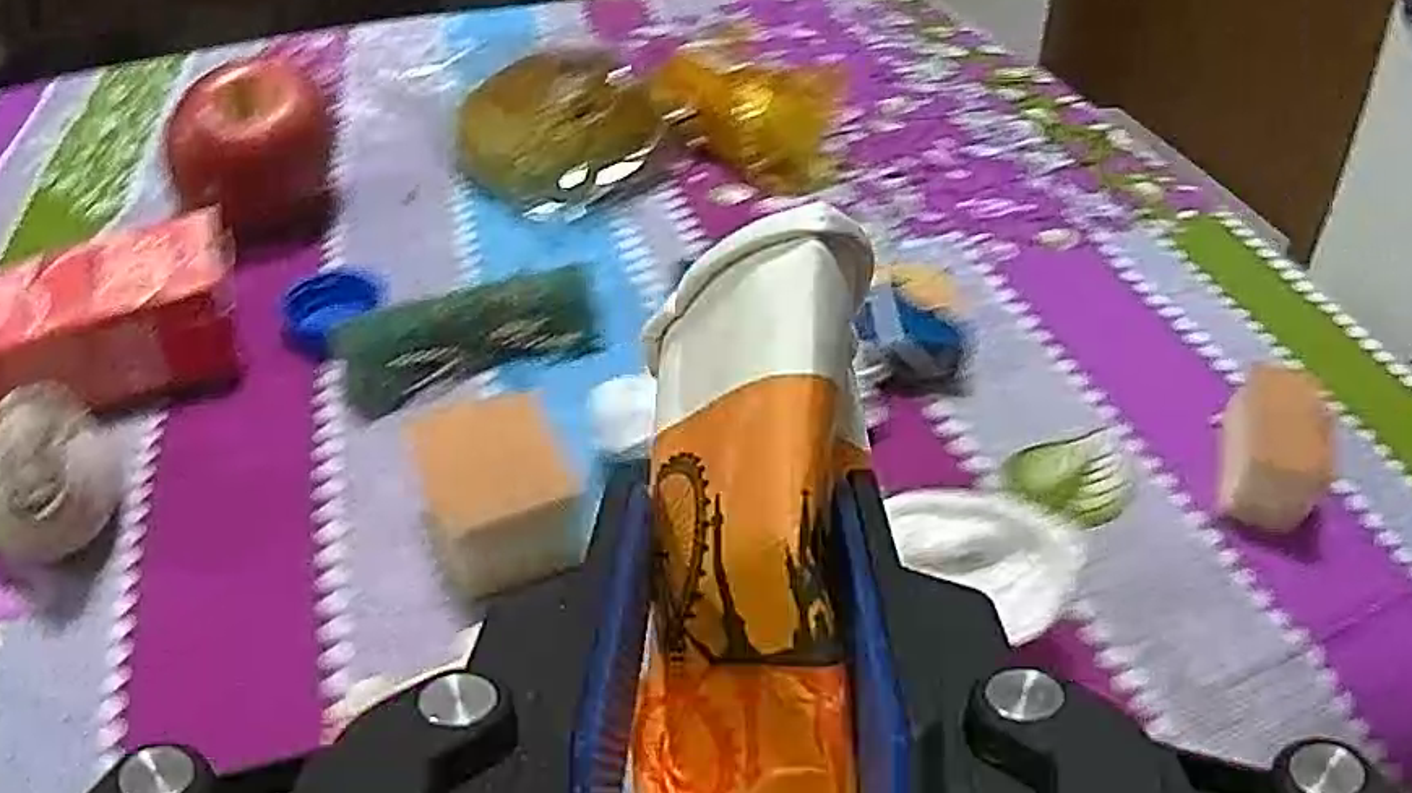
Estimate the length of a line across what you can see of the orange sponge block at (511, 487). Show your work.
Actual size: about 4.3 cm
Endpoints: (422, 511), (584, 469)
Apparent size = sqrt((584 - 422)^2 + (511 - 469)^2) = 167 px
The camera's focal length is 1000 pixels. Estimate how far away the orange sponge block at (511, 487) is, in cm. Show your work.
Distance = focal length * actual size / apparent size = 1000 * 4.3 / 167 = 25.7 cm
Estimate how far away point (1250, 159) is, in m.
1.949
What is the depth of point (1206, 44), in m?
2.004
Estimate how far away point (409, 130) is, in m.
0.478
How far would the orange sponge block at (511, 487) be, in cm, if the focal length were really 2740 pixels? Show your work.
Distance = focal length * actual size / apparent size = 2740 * 4.3 / 167 = 70.6 cm
